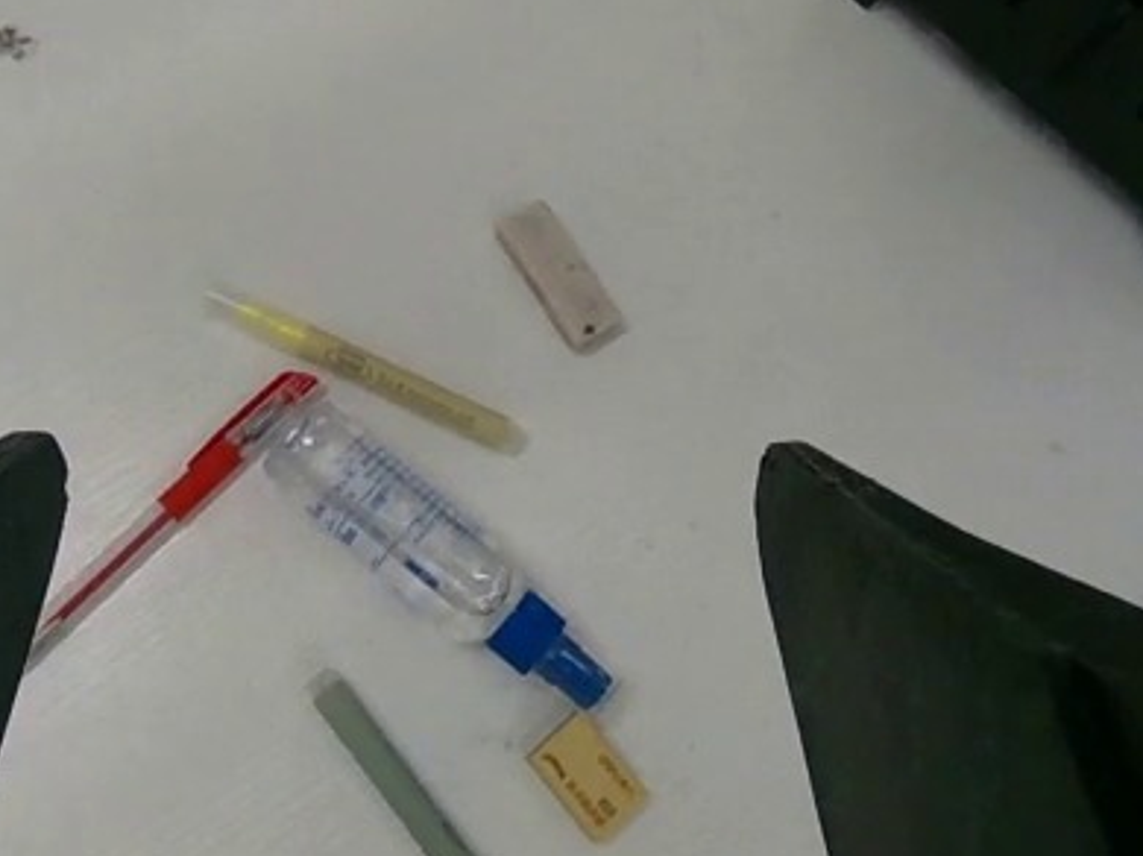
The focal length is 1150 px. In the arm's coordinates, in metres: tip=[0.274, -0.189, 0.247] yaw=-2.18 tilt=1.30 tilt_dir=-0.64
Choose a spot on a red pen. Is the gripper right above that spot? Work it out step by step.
Red pen: at (227, 455)
Where the gripper would land: (351, 676)
Error right in the image ≈ -0.044 m
Error up in the image ≈ 0.068 m
Image right, in the arm's axes = (cos(yaw), sin(yaw)) = (cos(-2.18), sin(-2.18)) = (-0.572, -0.820)
Image up, in the arm's axes = (-sin(yaw), cos(yaw)) = (0.820, -0.572)
Move = error right · image right + error up · image up = -0.044 · (-0.572, -0.820) + 0.068 · (0.820, -0.572) = (0.081, -0.003) m
Goal = tip + move = (0.274, -0.189) + (0.081, -0.003) = (0.355, -0.192) m
Distance to move = √(0.081² + (-0.003)²) = 0.081 m
Lined up (within 0.02 m)? 0.081 ≥ 0.02, so no
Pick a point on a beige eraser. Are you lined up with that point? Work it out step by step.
Beige eraser: at (531, 235)
Where the gripper would land: (351, 676)
Error right in the image ≈ 0.059 m
Error up in the image ≈ 0.152 m
Image right, in the arm's axes = (cos(yaw), sin(yaw)) = (cos(-2.18), sin(-2.18)) = (-0.572, -0.820)
Image up, in the arm's axes = (-sin(yaw), cos(yaw)) = (0.820, -0.572)
Move = error right · image right + error up · image up = 0.059 · (-0.572, -0.820) + 0.152 · (0.820, -0.572) = (0.091, -0.135) m
Goal = tip + move = (0.274, -0.189) + (0.091, -0.135) = (0.365, -0.324) m
Distance to move = √(0.091² + (-0.135)²) = 0.163 m
Lined up (within 0.02 m)? 0.163 ≥ 0.02, so no
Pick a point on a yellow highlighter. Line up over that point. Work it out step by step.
Yellow highlighter: at (259, 318)
Where the gripper would land: (351, 676)
Error right in the image ≈ -0.036 m
Error up in the image ≈ 0.119 m
Image right, in the arm's axes = (cos(yaw), sin(yaw)) = (cos(-2.18), sin(-2.18)) = (-0.572, -0.820)
Image up, in the arm's axes = (-sin(yaw), cos(yaw)) = (0.820, -0.572)
Move = error right · image right + error up · image up = -0.036 · (-0.572, -0.820) + 0.119 · (0.820, -0.572) = (0.118, -0.039) m
Goal = tip + move = (0.274, -0.189) + (0.118, -0.039) = (0.392, -0.228) m
Distance to move = √(0.118² + (-0.039)²) = 0.124 m
Lined up already (within 0.02 m)? 0.124 ≥ 0.02, so no
